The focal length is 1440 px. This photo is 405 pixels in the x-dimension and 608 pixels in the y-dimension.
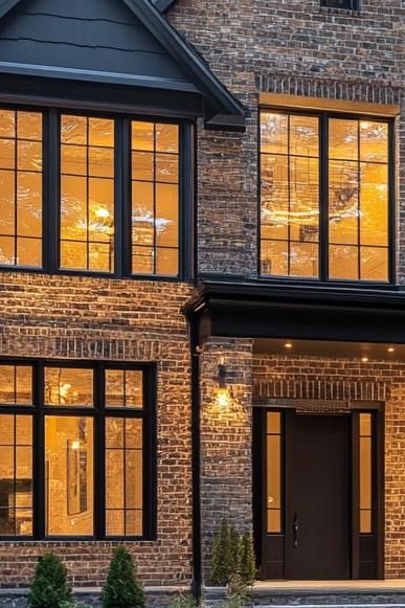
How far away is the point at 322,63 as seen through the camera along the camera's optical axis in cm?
1851

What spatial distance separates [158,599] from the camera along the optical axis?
16817 mm

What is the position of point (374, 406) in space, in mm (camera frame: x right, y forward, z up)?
(2257, 18819, -1348)

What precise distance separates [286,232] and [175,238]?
1.56 metres

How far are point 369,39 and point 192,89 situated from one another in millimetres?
2888

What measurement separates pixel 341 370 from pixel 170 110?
407 centimetres

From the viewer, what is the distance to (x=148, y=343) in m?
17.3

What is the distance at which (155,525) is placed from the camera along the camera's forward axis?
17.2 m

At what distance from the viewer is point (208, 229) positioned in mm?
17657

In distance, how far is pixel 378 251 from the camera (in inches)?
740

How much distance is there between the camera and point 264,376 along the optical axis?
18278 millimetres

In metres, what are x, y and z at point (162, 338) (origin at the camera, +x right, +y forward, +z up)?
(-0.48, 17.38, -0.42)

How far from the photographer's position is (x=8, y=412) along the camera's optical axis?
16874mm

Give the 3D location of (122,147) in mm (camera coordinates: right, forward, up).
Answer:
(-959, 17373, 1898)

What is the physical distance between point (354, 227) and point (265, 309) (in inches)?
101

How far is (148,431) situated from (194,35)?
500cm

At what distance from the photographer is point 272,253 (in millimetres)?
18253

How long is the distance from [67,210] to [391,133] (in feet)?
15.2
